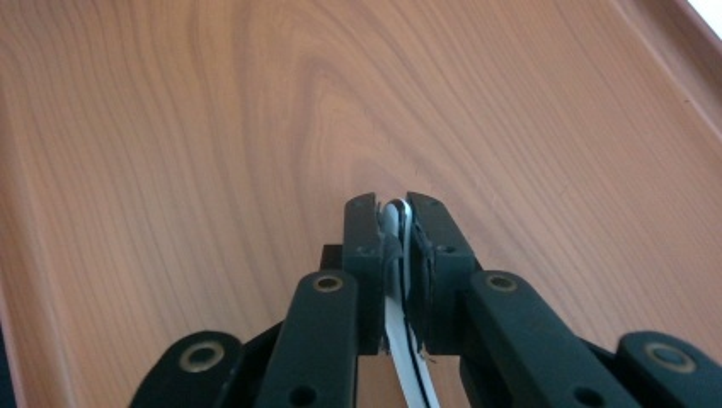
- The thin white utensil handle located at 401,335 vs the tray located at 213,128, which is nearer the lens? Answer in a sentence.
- The thin white utensil handle is closest.
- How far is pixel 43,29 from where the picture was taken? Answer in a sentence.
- It's roughly 6.6in from the lens.
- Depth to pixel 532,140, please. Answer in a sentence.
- Pixel 532,140 sits about 5.2in away.
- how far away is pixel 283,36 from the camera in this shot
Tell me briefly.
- 6.0in or so.
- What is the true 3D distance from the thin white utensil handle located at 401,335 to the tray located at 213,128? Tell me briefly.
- Around 4.3in.
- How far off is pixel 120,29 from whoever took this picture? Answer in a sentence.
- I'd say 6.5in.
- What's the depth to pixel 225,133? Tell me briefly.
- Approximately 5.8in.
